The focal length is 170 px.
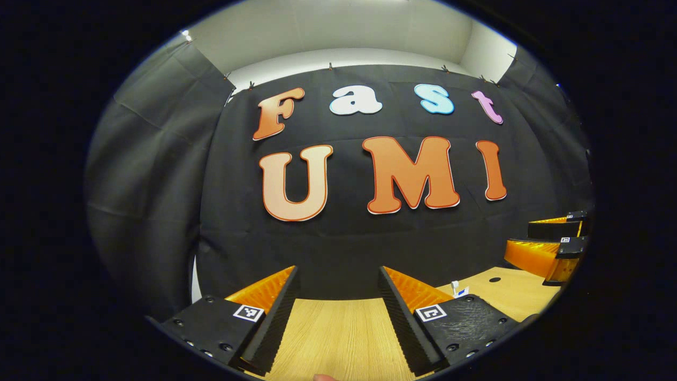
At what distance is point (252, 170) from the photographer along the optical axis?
0.465 meters

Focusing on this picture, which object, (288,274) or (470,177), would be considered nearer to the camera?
(288,274)

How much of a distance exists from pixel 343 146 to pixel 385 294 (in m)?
0.399

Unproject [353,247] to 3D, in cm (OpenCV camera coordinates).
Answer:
(3.5, 15.1, 38.0)

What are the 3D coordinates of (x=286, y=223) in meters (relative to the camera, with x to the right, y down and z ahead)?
(-0.133, 0.096, 0.412)

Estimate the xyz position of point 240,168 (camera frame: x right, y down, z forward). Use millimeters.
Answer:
(-308, -79, 474)

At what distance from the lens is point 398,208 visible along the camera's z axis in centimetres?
38.5

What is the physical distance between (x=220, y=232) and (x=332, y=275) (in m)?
0.371

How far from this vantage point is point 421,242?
1.204 ft

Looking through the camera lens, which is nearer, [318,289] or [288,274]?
[288,274]

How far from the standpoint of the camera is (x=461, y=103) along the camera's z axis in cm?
45.3

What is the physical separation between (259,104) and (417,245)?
2.422ft

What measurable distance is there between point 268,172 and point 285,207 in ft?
0.421

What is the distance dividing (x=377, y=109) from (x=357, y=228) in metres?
0.391

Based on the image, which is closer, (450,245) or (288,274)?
(288,274)

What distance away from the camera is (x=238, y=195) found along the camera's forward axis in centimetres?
45.2

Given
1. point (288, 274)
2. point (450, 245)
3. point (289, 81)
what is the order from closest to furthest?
point (288, 274) < point (450, 245) < point (289, 81)

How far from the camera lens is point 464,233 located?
1.175ft

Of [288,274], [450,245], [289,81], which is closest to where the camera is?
[288,274]

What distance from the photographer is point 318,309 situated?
1.120ft

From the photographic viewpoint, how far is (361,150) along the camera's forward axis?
0.429m

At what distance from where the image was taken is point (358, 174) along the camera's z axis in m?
0.416

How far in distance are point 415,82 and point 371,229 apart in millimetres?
620
